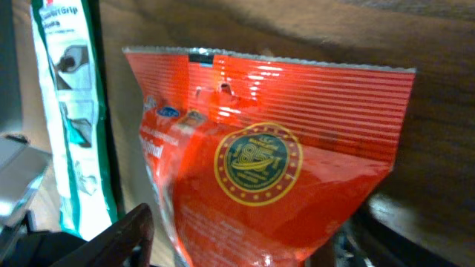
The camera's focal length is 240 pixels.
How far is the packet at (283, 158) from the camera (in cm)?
10.5
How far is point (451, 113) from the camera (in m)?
0.07
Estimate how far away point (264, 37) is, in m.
0.10
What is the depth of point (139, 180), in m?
0.18
